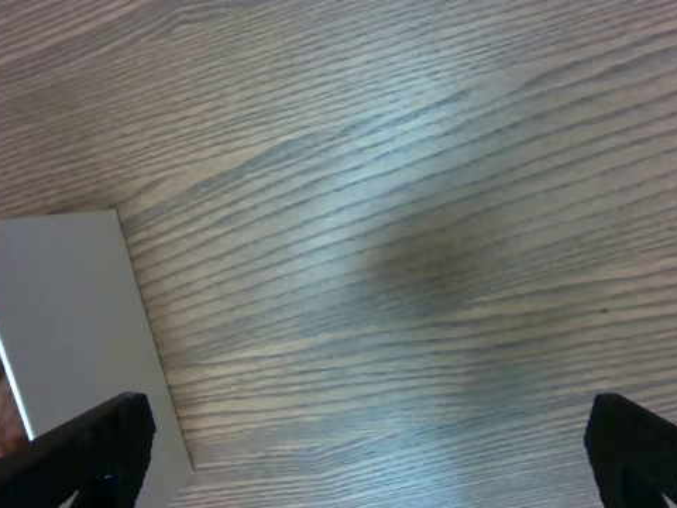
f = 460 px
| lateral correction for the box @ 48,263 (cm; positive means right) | -15.8 |
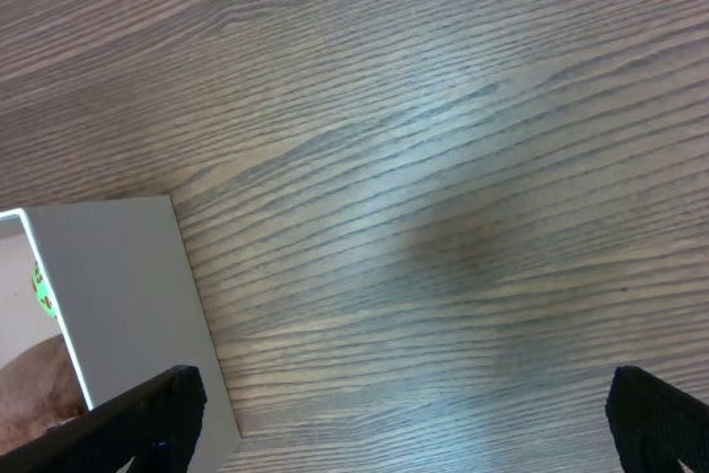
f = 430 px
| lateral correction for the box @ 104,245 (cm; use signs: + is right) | -15.8 |
